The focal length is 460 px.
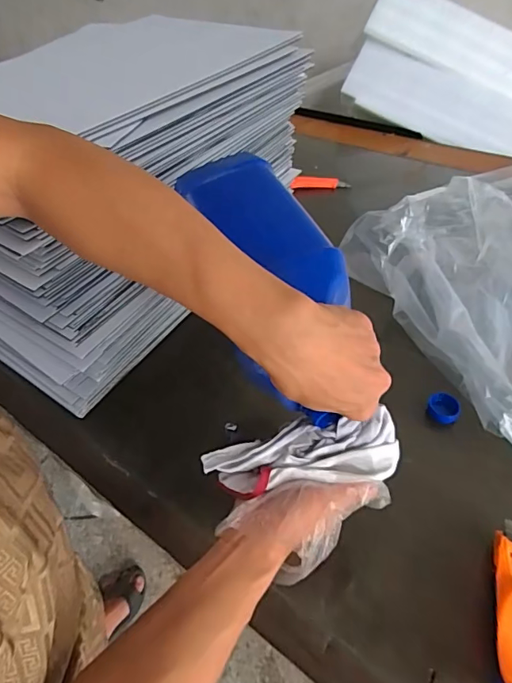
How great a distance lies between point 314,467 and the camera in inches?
18.14

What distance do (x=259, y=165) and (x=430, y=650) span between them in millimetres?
516

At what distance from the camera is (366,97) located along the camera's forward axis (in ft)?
4.372

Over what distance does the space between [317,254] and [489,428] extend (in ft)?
1.420

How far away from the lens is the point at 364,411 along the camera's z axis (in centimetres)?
34.4

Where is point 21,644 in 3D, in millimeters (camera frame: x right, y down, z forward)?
(-155, 190, 329)

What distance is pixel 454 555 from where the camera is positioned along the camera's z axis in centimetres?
59.1

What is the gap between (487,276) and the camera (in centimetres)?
86.6

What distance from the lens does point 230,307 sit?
0.289m

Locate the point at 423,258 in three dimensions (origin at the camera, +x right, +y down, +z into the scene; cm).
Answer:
(31.2, -16.9, 87.4)

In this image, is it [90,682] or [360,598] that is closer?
[90,682]

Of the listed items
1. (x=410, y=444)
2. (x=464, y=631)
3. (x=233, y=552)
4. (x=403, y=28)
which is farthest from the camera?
(x=403, y=28)

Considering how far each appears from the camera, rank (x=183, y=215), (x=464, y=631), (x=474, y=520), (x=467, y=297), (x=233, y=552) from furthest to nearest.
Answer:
(x=467, y=297) > (x=474, y=520) > (x=464, y=631) > (x=233, y=552) > (x=183, y=215)

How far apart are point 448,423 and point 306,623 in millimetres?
311

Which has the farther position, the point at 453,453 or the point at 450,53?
the point at 450,53

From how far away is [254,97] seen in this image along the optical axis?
2.287ft

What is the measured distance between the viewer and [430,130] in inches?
52.05

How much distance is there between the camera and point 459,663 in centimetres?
52.7

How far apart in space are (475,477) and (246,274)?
19.24 inches

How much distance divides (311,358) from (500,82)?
4.503 ft

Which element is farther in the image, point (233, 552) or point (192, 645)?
point (233, 552)

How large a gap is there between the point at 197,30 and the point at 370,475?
0.881 meters

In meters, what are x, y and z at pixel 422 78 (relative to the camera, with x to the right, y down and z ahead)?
(0.487, -0.783, 1.265)
